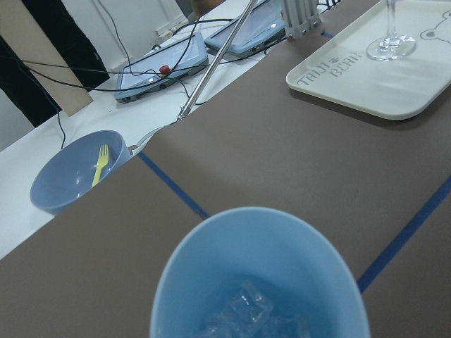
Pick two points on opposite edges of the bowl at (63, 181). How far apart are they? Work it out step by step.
Physical span: about 19.7 cm
Edge pixels: (32, 203), (120, 135)
Apparent span = sqrt((120 - 32)^2 + (203 - 135)^2) = 111 px
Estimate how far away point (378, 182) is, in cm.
35.1
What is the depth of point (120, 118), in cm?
89.2
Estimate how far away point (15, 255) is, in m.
0.486
